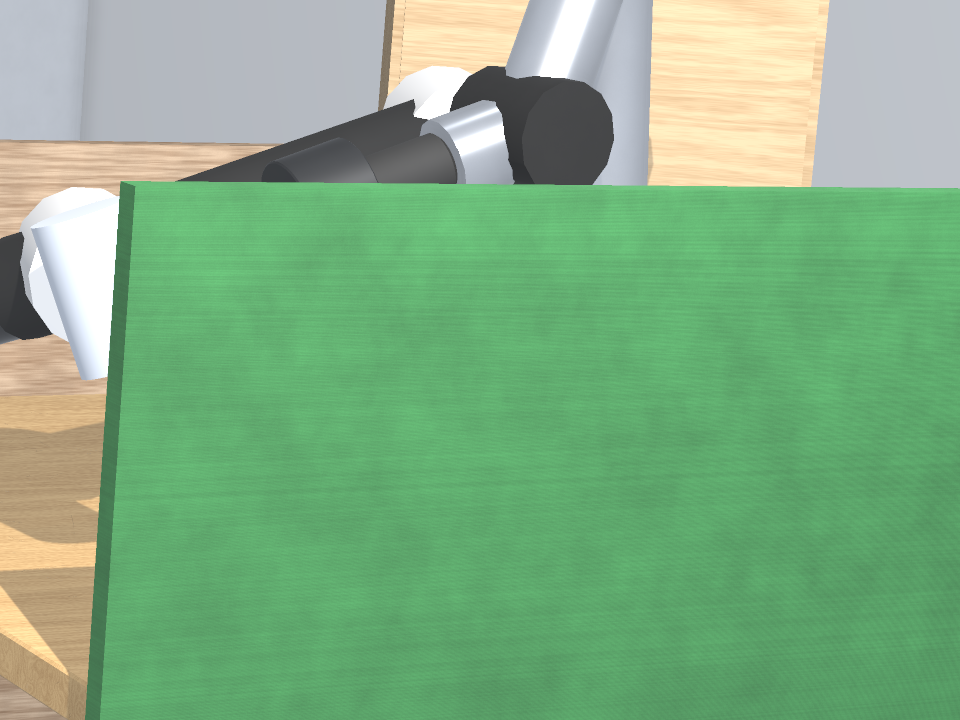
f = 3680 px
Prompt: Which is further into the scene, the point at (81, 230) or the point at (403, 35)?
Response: point at (403, 35)

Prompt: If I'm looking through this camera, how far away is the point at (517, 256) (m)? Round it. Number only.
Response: 2.2

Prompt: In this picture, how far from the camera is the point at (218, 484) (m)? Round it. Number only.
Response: 2.1

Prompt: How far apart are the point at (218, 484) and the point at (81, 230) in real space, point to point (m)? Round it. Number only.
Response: 0.3

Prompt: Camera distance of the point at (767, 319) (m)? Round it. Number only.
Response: 2.3

